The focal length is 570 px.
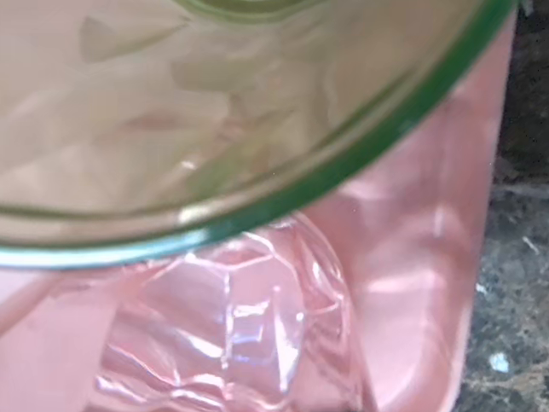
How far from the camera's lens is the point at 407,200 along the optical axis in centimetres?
13.8

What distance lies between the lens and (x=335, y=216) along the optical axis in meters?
0.144

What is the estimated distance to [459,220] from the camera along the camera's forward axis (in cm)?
13.5

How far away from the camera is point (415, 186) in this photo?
136mm

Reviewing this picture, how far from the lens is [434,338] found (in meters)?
0.148

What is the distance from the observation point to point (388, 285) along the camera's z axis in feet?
0.484

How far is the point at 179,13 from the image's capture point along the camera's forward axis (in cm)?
13.3

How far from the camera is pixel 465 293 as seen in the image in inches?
5.25

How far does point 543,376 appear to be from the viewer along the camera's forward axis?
0.155 metres
